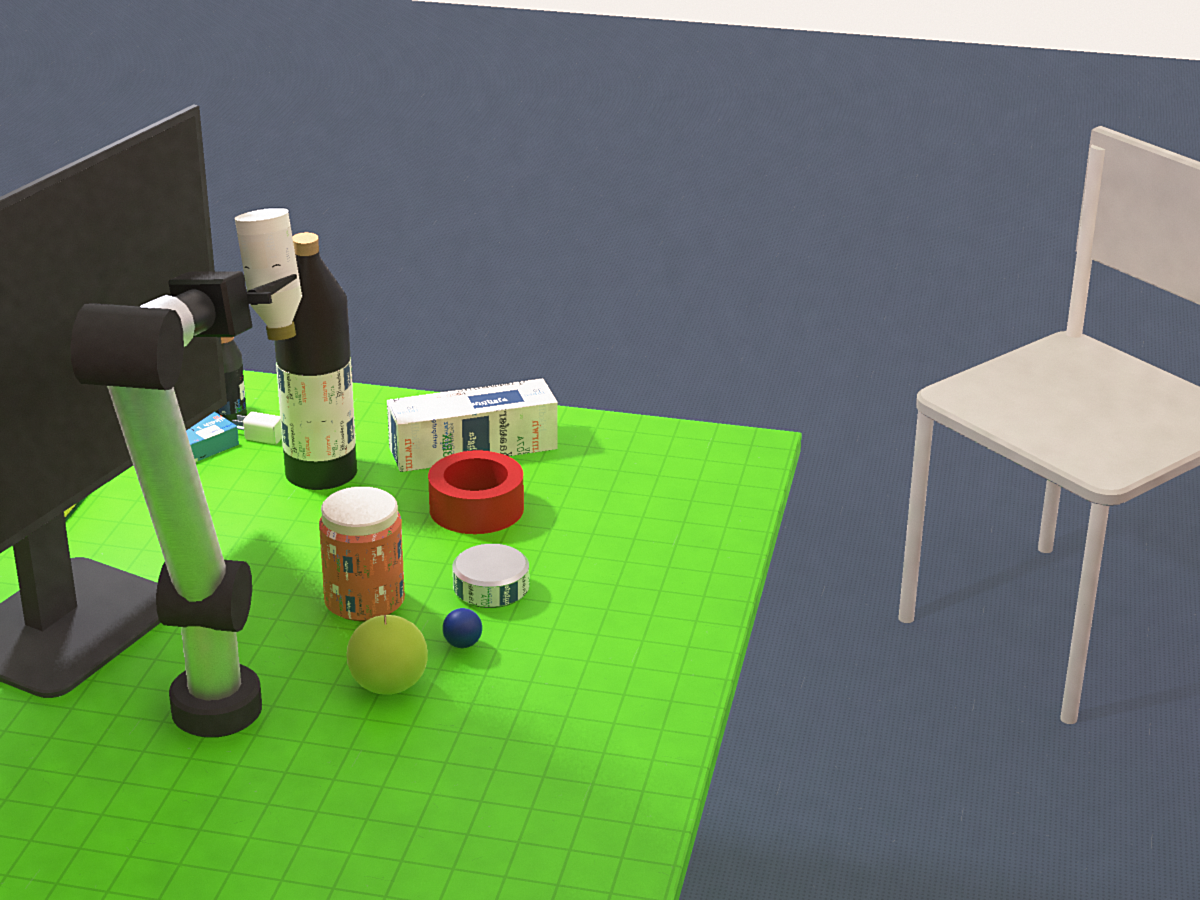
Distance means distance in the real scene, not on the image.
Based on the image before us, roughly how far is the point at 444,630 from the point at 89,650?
0.375 m

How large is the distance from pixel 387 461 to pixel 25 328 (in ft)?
1.970

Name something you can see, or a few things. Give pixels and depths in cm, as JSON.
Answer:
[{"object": "can", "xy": [491, 575], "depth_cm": 228.6}, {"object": "plug", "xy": [260, 427], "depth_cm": 259.3}]

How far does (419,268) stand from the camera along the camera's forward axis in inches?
199.74

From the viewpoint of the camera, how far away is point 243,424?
2.600 m

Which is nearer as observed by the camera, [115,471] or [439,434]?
[115,471]

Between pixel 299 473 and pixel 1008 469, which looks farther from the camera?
pixel 1008 469

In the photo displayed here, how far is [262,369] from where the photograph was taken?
4.610 m

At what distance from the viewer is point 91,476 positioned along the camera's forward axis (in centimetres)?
222.2

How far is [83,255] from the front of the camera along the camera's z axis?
2122mm

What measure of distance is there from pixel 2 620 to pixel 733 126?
396.3 cm

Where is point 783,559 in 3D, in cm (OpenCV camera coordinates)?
(34.8, 20.8, 395.3)

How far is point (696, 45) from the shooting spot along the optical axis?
6518 millimetres

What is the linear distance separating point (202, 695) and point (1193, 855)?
1786 millimetres

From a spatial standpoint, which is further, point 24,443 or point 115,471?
point 115,471

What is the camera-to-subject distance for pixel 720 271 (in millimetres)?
5071

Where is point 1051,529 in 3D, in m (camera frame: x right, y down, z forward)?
(0.856, 0.151, 3.953)

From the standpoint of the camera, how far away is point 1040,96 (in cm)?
614.4
